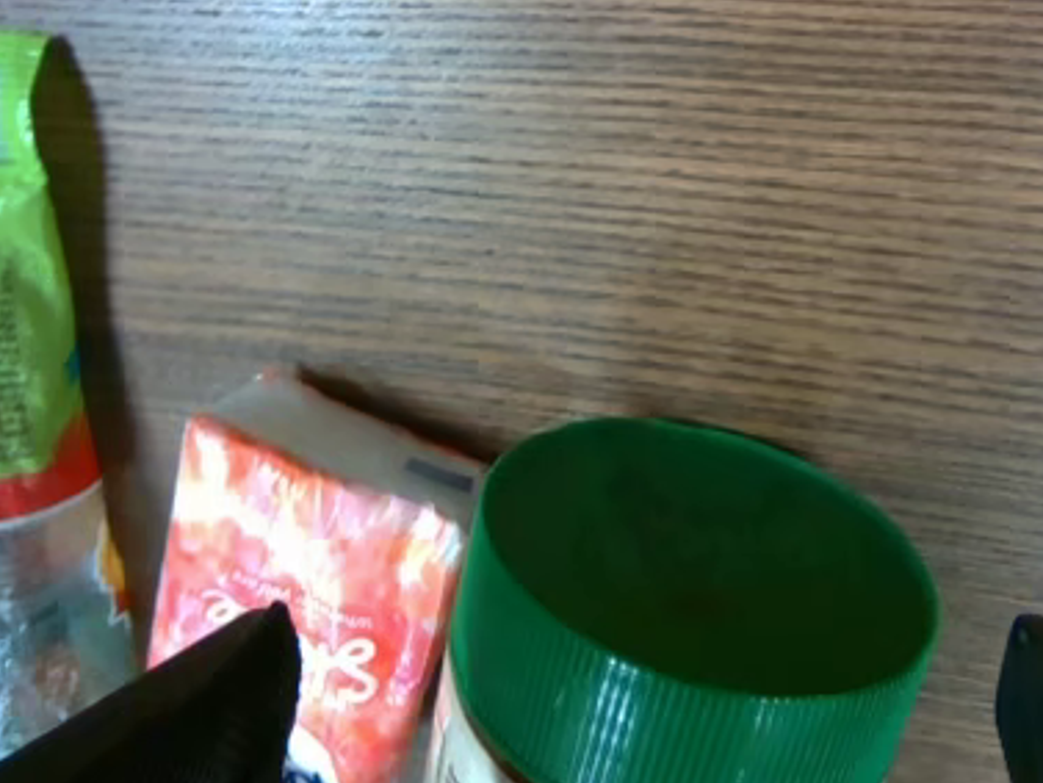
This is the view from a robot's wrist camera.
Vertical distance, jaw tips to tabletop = 7 cm
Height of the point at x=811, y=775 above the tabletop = 6 cm
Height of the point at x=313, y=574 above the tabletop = 3 cm
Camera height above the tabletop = 15 cm
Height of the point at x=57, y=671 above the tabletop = 2 cm
